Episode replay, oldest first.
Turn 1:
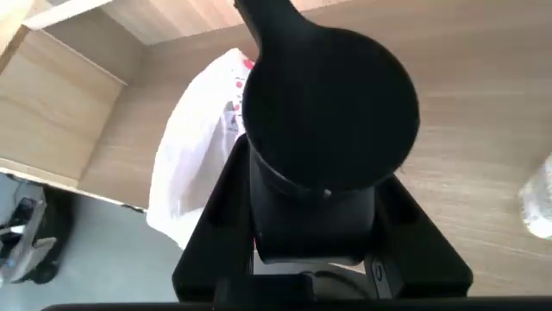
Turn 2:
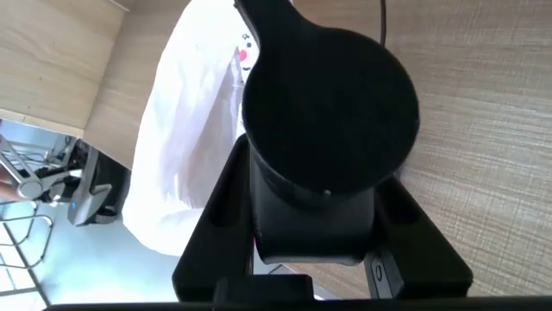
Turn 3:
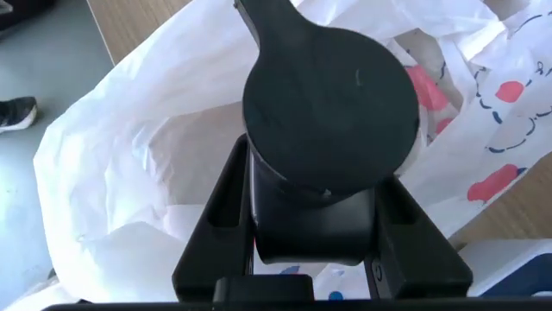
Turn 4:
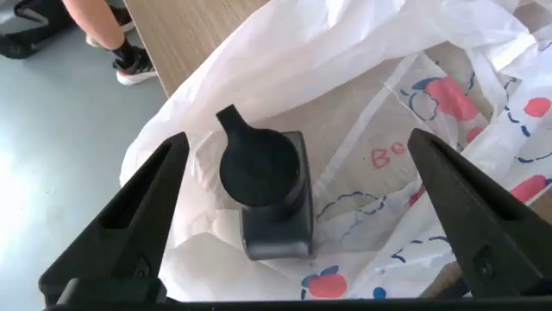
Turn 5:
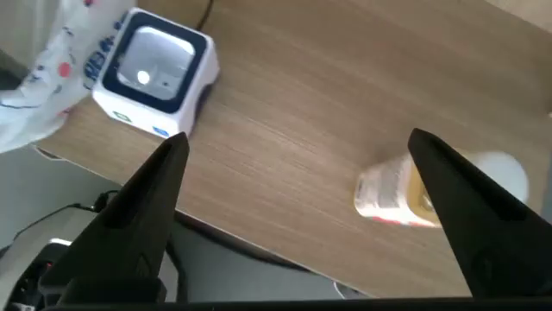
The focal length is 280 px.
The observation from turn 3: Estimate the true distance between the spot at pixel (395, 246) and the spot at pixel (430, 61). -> roughly 7.1 in
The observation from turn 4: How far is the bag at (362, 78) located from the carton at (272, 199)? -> roughly 7.1 in
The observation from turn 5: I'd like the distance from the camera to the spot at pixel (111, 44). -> roughly 12.7 in
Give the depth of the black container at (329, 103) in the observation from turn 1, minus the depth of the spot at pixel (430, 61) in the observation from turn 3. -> -5.7 in
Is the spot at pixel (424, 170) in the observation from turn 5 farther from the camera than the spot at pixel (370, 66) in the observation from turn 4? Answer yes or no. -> no
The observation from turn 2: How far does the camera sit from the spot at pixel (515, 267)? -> roughly 8.0 in
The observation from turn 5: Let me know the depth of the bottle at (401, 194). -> roughly 9.6 in
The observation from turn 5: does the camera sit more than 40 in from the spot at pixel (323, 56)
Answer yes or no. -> no
